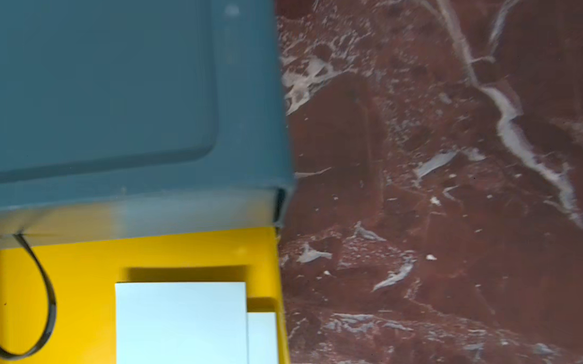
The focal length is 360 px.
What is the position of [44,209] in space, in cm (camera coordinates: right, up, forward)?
(-6.0, -0.6, 7.6)

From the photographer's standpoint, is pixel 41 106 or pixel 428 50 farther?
pixel 428 50

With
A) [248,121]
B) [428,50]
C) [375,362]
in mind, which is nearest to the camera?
[248,121]

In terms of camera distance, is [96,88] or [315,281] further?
[315,281]

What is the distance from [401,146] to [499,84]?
0.084 m

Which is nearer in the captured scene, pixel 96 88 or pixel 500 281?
pixel 96 88

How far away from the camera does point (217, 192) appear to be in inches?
3.08

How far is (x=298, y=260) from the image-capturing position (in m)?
0.294

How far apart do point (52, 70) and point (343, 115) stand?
260 millimetres

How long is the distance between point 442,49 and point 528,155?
0.323ft

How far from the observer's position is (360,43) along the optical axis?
335mm

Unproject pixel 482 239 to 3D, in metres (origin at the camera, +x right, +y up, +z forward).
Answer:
(0.134, -0.041, 0.305)

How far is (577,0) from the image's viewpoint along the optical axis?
0.349 m

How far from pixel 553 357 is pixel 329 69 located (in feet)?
0.824

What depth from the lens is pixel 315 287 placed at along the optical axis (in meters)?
0.290

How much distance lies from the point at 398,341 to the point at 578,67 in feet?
0.771

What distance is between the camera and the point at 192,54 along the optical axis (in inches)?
3.26

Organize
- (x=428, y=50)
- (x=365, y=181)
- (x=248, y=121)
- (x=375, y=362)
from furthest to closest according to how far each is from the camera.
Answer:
(x=428, y=50)
(x=365, y=181)
(x=375, y=362)
(x=248, y=121)

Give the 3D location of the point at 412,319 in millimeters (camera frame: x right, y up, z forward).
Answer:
(85, -96, 290)

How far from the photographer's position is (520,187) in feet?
1.034

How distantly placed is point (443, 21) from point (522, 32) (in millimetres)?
57

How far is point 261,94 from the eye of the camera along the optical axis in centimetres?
7.8

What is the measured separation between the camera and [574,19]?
34.5cm
